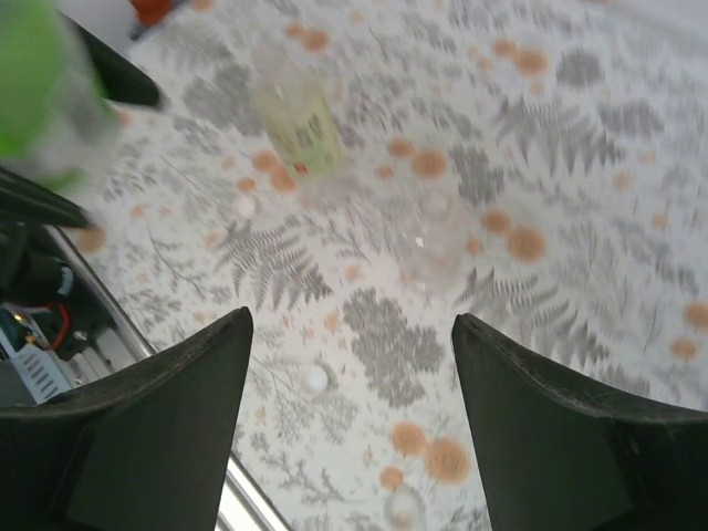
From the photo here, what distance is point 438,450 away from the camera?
415mm

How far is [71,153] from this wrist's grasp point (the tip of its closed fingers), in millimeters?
118

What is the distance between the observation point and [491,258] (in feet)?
1.549

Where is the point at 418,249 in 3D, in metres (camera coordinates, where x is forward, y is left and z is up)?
(0.488, -0.070, 0.016)

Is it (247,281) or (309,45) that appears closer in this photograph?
(247,281)

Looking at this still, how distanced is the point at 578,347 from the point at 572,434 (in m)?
0.411

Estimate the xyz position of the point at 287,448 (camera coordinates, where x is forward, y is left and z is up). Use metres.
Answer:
(0.435, 0.069, -0.186)

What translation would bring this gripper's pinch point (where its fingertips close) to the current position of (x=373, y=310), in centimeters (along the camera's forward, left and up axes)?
(32.2, -2.0, -3.1)

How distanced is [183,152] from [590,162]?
20.04 inches

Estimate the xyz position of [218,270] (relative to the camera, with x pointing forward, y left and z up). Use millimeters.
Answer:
(514, 163, -8)

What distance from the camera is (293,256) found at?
0.506 meters

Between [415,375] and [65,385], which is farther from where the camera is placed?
[65,385]

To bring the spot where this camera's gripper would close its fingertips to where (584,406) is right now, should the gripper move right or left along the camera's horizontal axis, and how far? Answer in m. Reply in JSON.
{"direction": "right", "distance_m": 0.038}

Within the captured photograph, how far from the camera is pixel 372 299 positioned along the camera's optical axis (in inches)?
18.72

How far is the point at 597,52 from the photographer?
1.780 ft

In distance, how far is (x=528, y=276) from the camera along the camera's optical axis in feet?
1.508

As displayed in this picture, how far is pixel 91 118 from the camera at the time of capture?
6.28 inches

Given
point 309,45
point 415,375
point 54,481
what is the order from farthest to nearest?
1. point 309,45
2. point 415,375
3. point 54,481

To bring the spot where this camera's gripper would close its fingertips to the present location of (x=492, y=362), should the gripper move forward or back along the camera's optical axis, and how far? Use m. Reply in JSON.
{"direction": "back", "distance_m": 0.044}

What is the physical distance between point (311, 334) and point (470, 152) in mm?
285

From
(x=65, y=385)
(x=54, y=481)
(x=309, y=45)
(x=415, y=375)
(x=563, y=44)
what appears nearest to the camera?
(x=54, y=481)

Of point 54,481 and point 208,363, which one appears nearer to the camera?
point 54,481

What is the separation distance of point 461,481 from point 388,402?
0.098 metres

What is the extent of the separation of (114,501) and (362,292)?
41.3 centimetres

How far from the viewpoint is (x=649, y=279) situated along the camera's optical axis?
441 mm

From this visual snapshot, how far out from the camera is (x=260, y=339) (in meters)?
0.478

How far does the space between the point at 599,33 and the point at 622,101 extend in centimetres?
10.8
